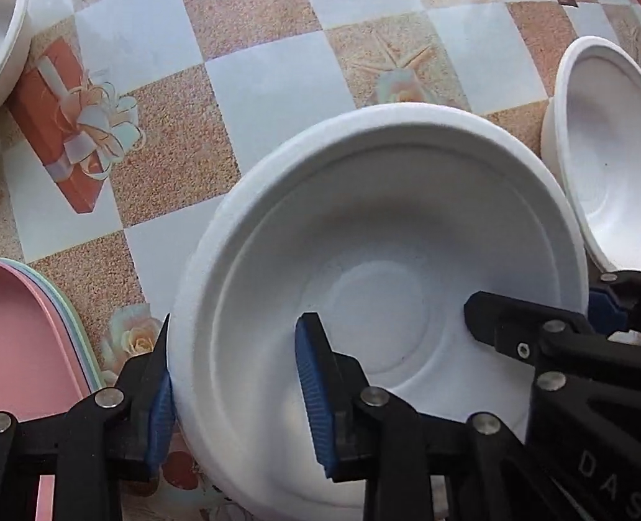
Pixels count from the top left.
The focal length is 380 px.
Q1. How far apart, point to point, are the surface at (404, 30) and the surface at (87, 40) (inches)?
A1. The estimated distance from the surface at (87, 40) to the surface at (404, 30) is 6.7 in.

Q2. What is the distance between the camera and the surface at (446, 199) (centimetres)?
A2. The surface at (446, 199) has a depth from the camera of 12.1 cm.

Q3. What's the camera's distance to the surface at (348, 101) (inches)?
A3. The estimated depth of the surface at (348, 101) from the camera is 6.8 in.

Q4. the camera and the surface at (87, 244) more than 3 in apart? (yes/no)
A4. Yes.

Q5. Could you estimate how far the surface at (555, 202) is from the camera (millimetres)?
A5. Seen from the camera, the surface at (555, 202) lies at a depth of 100 mm.

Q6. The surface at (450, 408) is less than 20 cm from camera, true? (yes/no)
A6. Yes.

